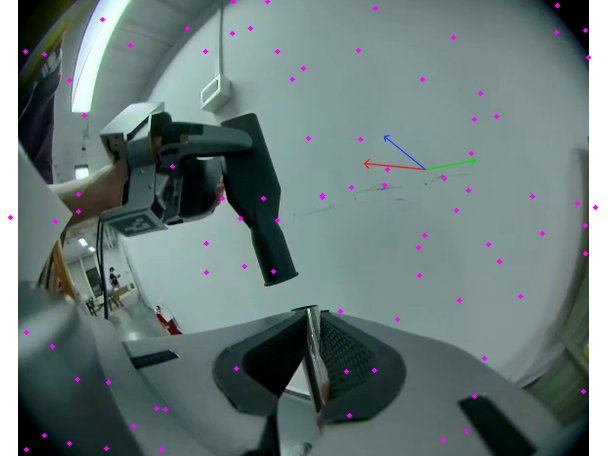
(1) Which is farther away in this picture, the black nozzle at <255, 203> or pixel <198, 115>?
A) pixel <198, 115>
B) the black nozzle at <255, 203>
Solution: A
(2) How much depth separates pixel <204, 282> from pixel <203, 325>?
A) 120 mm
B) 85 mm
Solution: A
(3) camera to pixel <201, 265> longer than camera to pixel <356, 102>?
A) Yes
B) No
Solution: A
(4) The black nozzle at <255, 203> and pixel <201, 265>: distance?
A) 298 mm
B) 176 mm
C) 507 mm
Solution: C
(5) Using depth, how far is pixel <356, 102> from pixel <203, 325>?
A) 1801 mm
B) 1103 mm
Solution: B
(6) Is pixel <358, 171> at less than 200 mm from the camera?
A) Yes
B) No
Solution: B
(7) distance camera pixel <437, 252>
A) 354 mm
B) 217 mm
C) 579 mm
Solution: B
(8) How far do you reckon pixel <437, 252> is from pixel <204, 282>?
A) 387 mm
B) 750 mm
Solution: B
